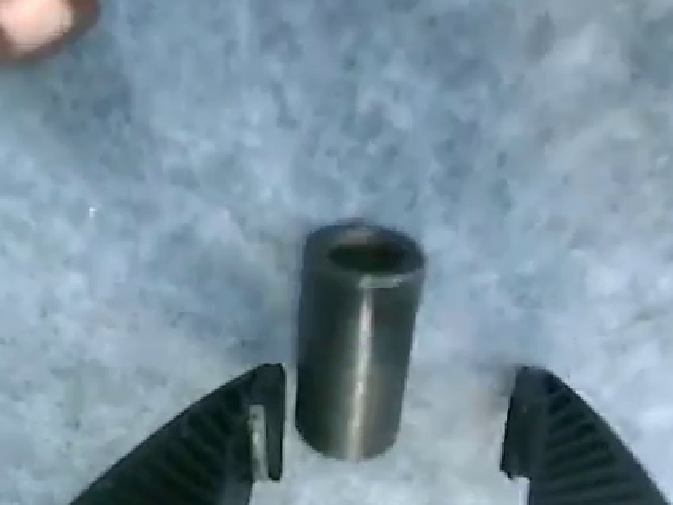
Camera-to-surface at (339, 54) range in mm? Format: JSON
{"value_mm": 102}
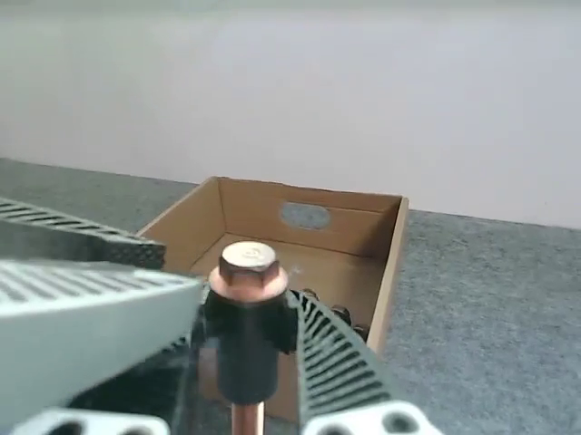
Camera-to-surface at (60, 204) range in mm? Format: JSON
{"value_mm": 514}
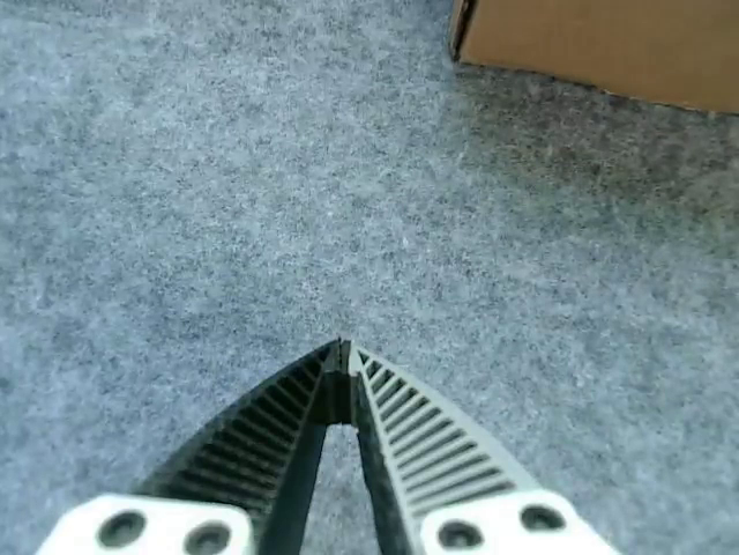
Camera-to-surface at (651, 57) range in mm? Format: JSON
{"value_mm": 152}
